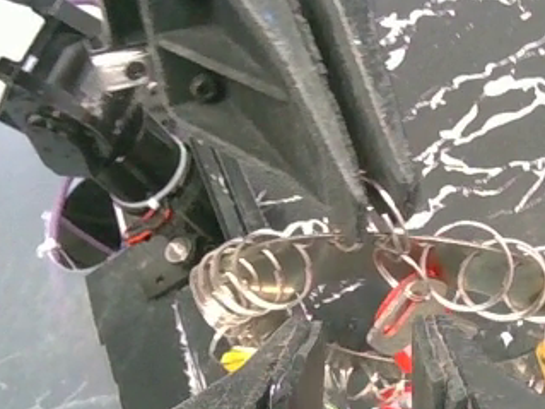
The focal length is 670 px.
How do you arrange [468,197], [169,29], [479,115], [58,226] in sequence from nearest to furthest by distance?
[169,29]
[468,197]
[479,115]
[58,226]

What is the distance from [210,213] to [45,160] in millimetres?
111

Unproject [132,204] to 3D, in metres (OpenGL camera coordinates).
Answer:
(-0.098, -0.001, -0.505)

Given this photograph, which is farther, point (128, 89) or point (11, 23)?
point (128, 89)

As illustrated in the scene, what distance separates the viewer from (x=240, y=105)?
0.192 meters

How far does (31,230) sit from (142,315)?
0.158 metres

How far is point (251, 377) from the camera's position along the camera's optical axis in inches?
4.16

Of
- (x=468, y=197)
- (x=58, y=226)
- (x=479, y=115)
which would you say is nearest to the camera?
(x=468, y=197)

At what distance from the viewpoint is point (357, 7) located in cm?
15.2

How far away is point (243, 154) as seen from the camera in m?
0.184

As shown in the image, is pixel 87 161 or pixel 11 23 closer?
pixel 11 23

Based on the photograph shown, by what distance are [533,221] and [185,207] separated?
246 mm

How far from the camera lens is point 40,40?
1.336 ft

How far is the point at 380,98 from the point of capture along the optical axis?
148mm

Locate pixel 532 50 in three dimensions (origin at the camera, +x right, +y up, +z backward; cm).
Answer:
(17.7, 10.6, -44.4)

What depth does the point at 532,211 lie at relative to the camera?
15.06 inches

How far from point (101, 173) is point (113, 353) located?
0.397 ft

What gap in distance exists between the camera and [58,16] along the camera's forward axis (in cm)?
41.1

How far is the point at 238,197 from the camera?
49.0 centimetres

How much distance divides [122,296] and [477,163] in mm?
264

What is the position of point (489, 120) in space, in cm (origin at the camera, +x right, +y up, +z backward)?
(14.2, 5.5, -43.0)

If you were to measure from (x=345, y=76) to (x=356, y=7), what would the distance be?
16 mm

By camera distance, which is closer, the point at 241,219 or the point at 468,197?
the point at 468,197
